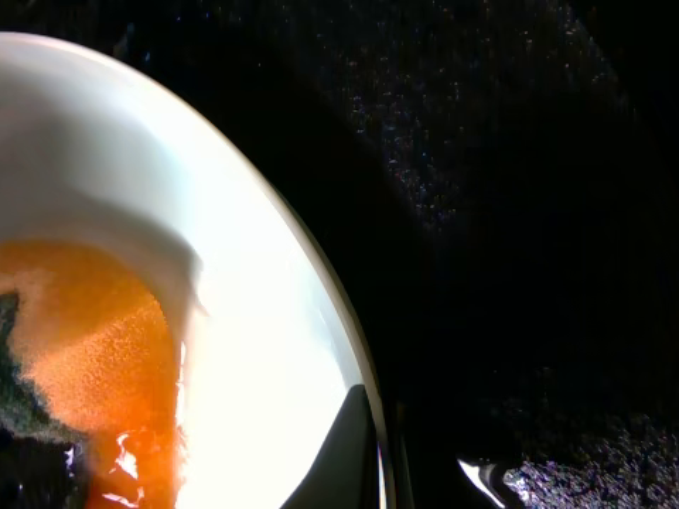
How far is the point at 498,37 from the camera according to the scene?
79 mm

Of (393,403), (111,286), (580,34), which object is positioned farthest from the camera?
(111,286)

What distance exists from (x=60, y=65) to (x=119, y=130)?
0.066ft

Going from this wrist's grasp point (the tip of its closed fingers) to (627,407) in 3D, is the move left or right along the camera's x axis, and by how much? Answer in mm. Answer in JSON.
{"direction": "right", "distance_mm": 47}

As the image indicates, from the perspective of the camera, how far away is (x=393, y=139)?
3.54 inches

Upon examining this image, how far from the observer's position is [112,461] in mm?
120

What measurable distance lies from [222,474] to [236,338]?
36 millimetres

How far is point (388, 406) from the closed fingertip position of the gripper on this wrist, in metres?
0.005

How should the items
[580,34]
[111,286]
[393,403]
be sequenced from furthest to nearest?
[111,286]
[393,403]
[580,34]

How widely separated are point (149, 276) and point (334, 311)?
0.164 feet

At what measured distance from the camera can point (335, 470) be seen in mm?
62

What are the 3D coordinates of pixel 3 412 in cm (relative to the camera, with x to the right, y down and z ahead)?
(-8.3, 3.9, 11.9)

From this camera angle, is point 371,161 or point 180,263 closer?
point 371,161

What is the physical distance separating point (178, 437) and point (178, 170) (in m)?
0.067

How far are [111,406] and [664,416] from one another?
122 millimetres

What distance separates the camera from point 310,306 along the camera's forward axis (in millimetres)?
101

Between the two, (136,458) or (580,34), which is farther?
(136,458)

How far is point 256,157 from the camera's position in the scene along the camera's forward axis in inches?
4.02

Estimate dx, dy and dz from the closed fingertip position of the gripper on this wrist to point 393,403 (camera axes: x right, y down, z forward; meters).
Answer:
(0.005, -0.003, 0.003)

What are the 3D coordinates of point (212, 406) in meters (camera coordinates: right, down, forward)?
(-0.031, 0.037, 0.115)

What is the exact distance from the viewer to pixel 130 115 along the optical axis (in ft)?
0.358

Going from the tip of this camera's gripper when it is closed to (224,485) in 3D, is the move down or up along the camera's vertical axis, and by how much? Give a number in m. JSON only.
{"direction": "down", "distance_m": 0.024}

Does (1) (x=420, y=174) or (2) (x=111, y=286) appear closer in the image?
(1) (x=420, y=174)

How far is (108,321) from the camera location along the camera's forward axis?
117 mm

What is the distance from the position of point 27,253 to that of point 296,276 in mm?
79

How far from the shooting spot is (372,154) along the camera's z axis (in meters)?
0.092

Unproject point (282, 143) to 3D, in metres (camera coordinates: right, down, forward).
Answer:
(-0.012, -0.024, 0.100)
